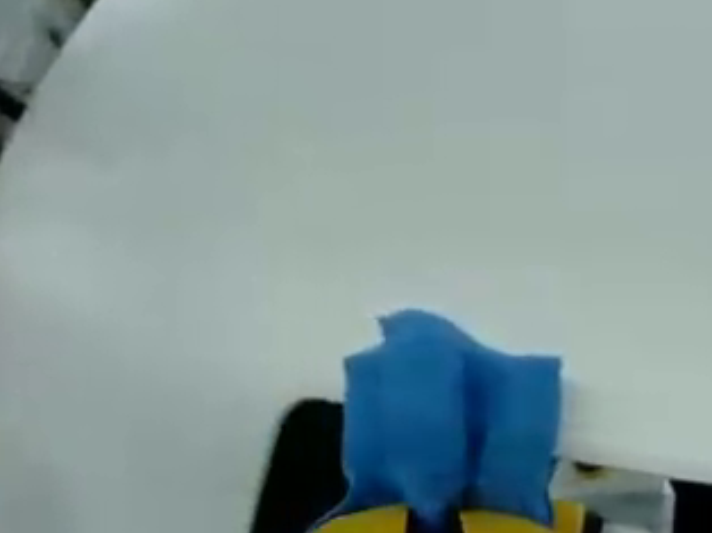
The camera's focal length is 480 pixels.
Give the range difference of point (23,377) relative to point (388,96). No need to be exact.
75 mm.
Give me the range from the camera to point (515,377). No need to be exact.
107 mm.
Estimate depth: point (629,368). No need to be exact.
122 mm.
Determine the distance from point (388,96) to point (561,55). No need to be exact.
78 mm.
